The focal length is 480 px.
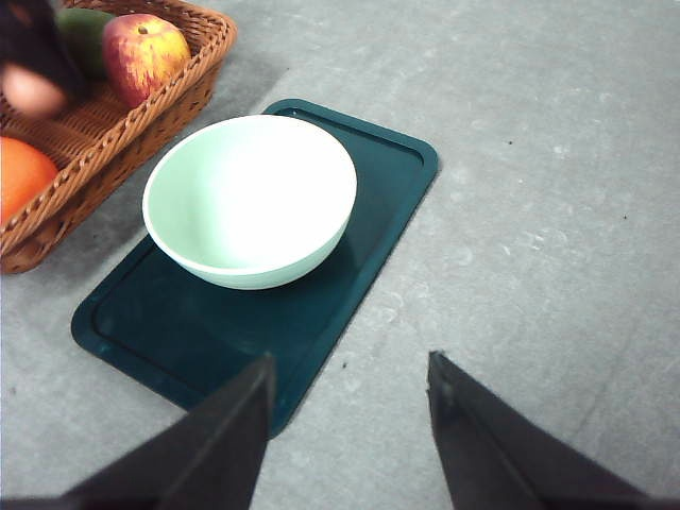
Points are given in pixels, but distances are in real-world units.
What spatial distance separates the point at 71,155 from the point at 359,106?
25.3cm

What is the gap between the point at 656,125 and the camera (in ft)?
1.37

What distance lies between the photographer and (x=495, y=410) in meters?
0.09

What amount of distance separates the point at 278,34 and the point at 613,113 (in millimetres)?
336

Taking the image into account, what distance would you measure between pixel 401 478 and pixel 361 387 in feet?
0.18

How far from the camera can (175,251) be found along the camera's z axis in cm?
28.9

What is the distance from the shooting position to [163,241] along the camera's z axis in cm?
28.6

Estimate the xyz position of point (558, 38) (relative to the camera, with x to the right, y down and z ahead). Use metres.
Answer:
(0.213, -0.219, 0.492)

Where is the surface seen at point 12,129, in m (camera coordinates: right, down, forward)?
(-0.292, -0.108, 0.418)

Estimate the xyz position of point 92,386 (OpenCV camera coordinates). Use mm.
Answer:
(-159, 82, 301)

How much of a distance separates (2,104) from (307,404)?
1.247ft

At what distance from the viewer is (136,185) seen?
395mm

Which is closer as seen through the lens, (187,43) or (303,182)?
(303,182)

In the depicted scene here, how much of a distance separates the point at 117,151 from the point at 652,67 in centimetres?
48.3

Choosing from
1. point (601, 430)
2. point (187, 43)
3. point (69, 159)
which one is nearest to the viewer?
point (601, 430)

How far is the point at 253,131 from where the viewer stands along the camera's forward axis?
34.1 cm

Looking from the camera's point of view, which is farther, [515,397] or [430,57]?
[430,57]

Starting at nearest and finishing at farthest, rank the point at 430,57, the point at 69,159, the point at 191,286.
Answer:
the point at 191,286 < the point at 69,159 < the point at 430,57

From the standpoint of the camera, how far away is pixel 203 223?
34.0cm

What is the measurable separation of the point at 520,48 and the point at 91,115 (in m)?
0.41

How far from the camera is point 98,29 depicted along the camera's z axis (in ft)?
1.34

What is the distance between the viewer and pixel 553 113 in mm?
430

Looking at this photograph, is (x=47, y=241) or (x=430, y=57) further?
(x=430, y=57)
